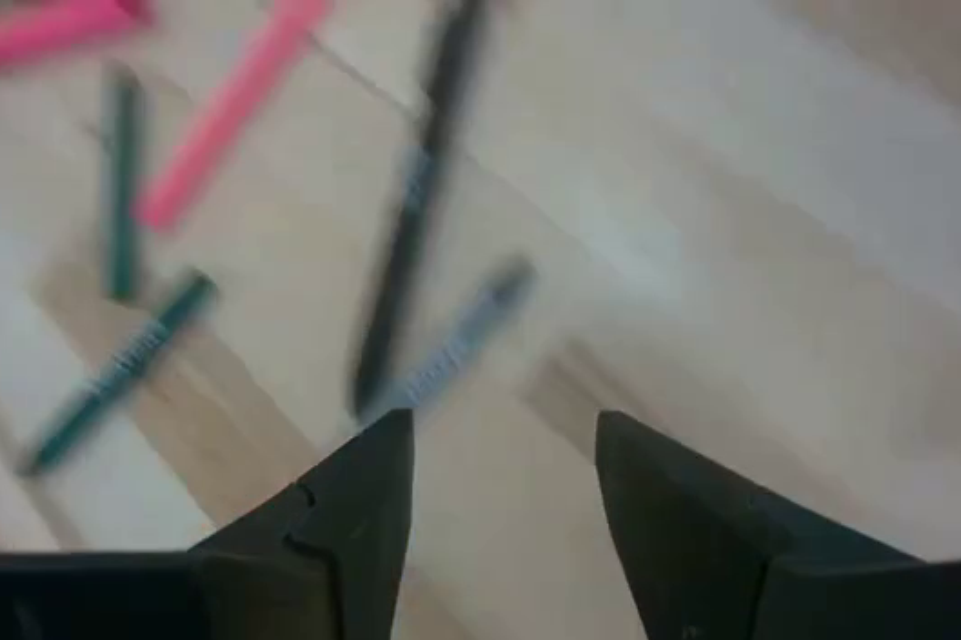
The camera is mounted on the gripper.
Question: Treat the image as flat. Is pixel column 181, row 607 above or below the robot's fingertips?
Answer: Below

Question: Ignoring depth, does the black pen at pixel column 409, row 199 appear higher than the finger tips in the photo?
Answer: Yes

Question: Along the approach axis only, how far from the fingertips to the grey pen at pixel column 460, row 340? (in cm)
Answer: Around 6.0cm

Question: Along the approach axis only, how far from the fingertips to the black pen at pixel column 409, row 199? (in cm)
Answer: Around 8.6cm

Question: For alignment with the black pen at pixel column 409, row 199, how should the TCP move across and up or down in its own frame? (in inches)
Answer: Left: 0.9in; up: 1.2in

